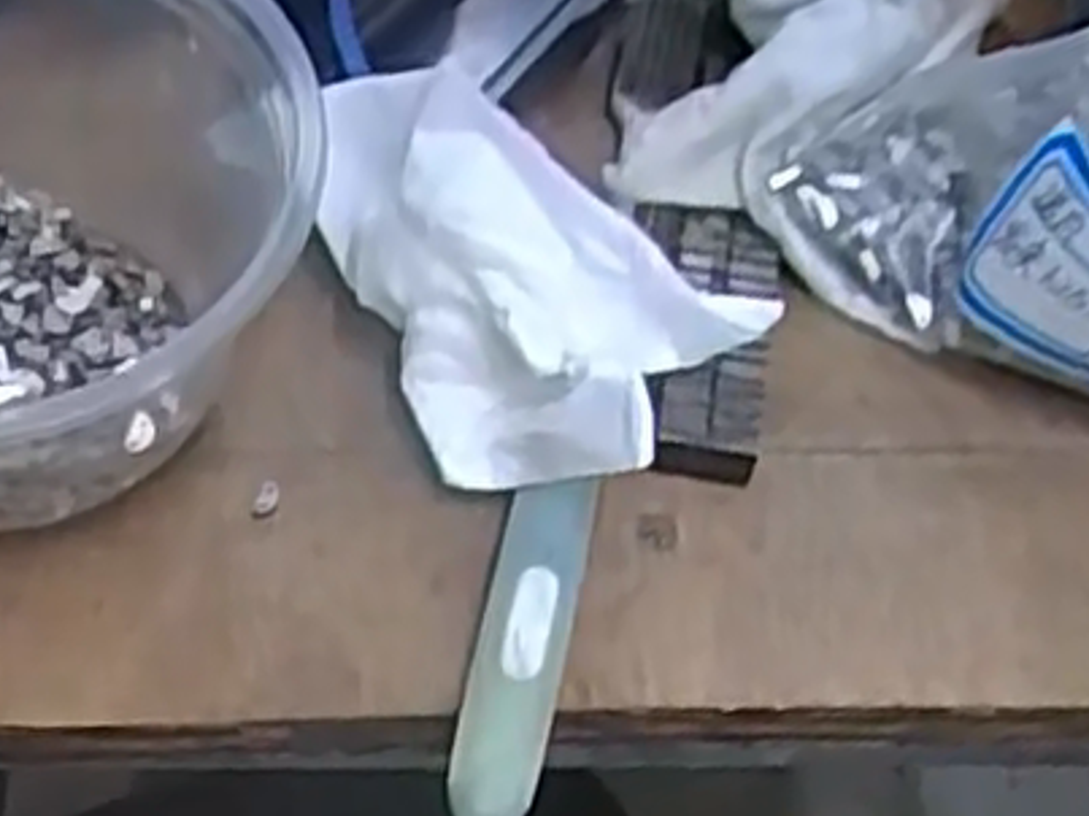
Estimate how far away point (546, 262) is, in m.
0.27
